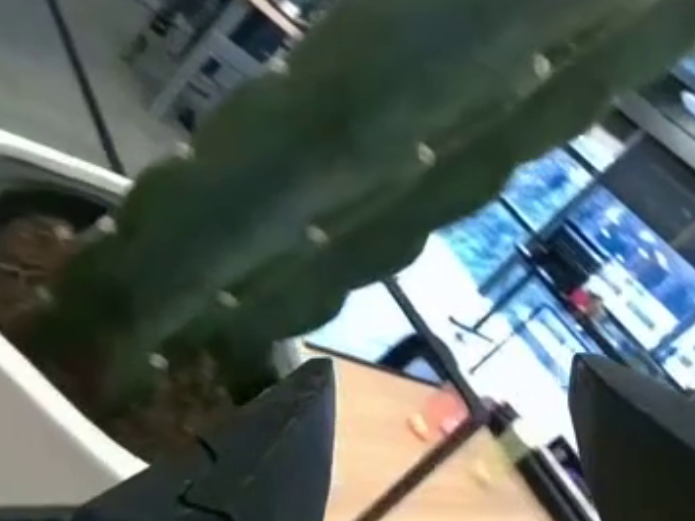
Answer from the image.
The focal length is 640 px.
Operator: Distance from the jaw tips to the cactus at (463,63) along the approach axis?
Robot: 2 in
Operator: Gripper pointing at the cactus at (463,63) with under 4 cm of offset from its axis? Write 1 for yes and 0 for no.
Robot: 0
